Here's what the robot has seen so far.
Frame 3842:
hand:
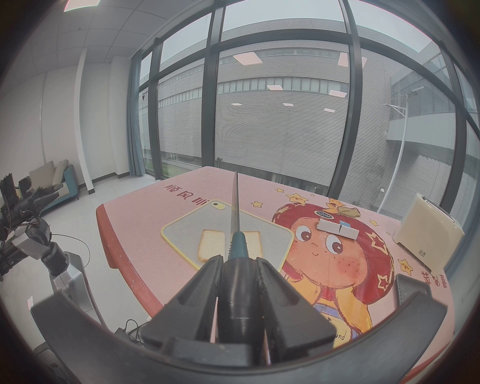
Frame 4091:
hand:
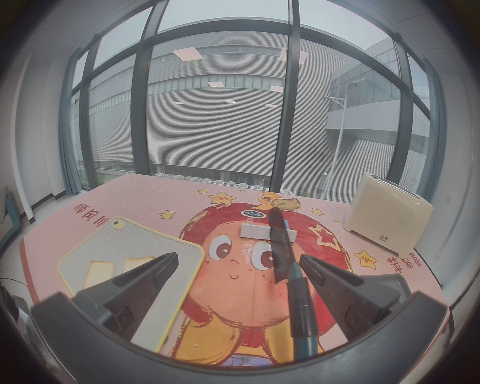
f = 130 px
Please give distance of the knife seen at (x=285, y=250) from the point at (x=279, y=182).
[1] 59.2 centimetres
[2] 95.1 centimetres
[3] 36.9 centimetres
2

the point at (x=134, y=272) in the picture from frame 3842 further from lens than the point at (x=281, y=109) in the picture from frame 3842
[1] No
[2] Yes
1

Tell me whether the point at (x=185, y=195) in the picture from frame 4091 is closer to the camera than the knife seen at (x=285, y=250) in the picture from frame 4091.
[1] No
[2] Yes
1

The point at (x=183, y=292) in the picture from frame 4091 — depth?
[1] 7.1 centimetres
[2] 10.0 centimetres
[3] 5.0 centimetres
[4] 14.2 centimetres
4

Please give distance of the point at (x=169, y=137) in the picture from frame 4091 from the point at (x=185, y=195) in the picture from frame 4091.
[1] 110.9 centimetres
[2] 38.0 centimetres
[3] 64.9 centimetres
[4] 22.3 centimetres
1

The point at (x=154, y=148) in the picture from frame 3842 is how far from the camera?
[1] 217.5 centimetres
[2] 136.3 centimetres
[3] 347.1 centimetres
1

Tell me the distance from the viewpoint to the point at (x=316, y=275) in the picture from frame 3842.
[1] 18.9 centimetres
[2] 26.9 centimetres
1

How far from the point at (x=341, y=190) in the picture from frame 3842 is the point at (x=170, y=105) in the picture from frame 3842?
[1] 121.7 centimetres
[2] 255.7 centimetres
2

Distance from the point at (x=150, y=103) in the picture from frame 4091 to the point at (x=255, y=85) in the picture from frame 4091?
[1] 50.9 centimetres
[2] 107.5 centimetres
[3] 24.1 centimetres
2

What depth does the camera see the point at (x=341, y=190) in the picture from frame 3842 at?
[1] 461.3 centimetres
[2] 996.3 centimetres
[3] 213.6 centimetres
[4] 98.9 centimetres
4

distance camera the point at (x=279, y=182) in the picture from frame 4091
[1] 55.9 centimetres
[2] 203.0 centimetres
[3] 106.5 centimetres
3

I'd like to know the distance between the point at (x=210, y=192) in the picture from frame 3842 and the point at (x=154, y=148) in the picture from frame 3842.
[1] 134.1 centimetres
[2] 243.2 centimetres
2

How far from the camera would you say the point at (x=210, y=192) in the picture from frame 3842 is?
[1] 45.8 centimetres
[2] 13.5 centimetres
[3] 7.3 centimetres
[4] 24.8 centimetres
1

